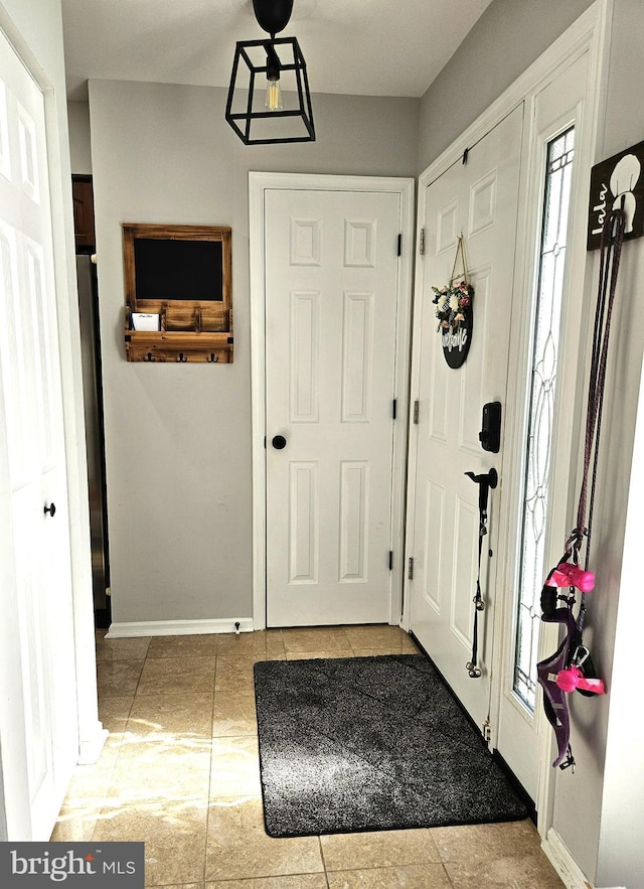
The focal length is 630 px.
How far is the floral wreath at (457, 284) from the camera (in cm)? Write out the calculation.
Edge pixels: (462, 235), (439, 332)
Actual size ≈ 39.1 cm
Size in the image = √((462 − 439)² + (332 − 235)²) = 100 px
Distance = focal length × actual size / size in the image = 630 × 39.1 / 100 = 246.3 cm
